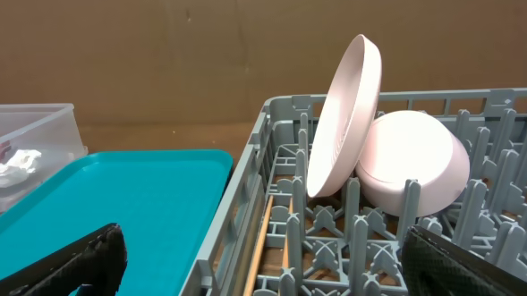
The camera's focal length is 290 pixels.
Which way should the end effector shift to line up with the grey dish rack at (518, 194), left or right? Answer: right
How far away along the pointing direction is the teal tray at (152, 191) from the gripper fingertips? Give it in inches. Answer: 11.4
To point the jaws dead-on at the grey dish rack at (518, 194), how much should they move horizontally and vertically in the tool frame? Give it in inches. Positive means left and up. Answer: [-11.3, -4.9]
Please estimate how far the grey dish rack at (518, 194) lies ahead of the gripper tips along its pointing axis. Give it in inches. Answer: 7.8
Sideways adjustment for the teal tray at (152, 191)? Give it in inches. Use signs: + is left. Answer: 6.6
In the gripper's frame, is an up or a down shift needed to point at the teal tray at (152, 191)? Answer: down
